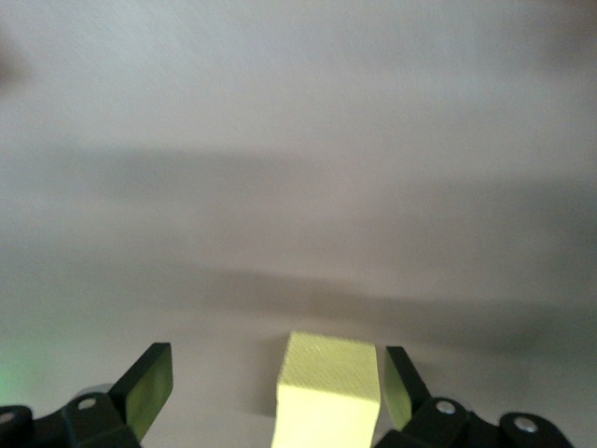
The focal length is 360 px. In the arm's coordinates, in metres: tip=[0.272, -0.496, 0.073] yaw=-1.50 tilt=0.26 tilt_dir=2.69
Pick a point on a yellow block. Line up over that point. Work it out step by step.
Yellow block: at (328, 382)
Where the gripper would land: (302, 281)
Offset right in the image ≈ 0.021 m
Offset up in the image ≈ -0.043 m
Image right, in the arm's axes = (cos(yaw), sin(yaw)) = (cos(-1.50), sin(-1.50)) = (0.071, -0.997)
Image up, in the arm's axes = (-sin(yaw), cos(yaw)) = (0.997, 0.071)
Move = offset right × image right + offset up × image up = 0.021 × (0.071, -0.997) + (-0.043) × (0.997, 0.071) = (-0.041, -0.024) m
Goal = tip + move = (0.272, -0.496) + (-0.041, -0.024) = (0.231, -0.520) m
Distance to move = √((-0.041)² + (-0.024)²) = 0.048 m
Lined up already (within 0.02 m)? 0.048 ≥ 0.02, so no
